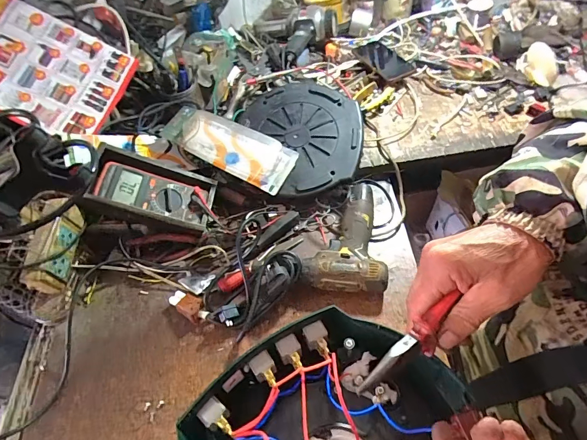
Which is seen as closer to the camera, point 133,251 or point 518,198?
point 518,198

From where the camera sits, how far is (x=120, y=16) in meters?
0.781

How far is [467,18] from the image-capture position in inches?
35.79

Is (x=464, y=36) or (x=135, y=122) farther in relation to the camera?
(x=464, y=36)

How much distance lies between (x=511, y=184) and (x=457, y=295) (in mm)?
102

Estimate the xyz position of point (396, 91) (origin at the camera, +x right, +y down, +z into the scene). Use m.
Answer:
(0.223, -0.281, 0.797)

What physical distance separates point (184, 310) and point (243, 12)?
2.869 feet

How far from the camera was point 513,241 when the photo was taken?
276 millimetres

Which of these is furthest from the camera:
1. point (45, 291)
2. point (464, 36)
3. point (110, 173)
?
point (464, 36)

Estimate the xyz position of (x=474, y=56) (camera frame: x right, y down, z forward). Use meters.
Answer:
(0.406, -0.366, 0.820)

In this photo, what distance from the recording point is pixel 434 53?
868mm

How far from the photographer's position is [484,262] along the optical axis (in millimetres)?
276

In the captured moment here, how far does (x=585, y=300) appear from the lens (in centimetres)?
33.4

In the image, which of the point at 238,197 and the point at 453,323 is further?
the point at 238,197

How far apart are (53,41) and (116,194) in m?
0.360

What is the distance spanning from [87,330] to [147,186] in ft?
0.806

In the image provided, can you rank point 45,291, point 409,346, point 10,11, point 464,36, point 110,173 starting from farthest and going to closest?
point 464,36
point 10,11
point 110,173
point 45,291
point 409,346

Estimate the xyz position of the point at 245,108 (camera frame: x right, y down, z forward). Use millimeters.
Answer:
(-98, -227, 743)

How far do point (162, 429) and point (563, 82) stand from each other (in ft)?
3.234

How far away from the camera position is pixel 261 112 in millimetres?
717

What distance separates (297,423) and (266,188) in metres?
0.394

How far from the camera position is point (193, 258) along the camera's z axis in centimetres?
62.6

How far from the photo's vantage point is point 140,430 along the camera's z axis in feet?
1.581
